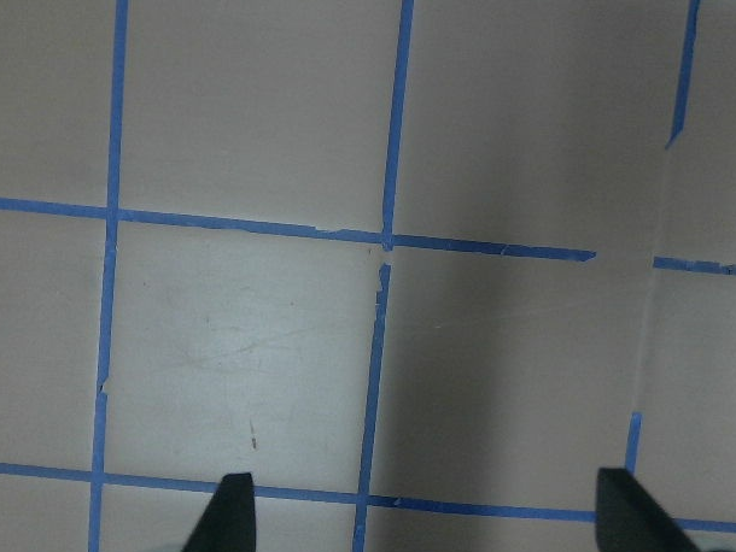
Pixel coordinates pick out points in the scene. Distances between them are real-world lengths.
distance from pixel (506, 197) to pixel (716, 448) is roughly 30cm
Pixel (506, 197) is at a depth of 49cm.
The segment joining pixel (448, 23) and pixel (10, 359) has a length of 48cm.
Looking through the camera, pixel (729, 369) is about 50cm away.
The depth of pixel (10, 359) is 50cm.
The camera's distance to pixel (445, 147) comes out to 48cm.
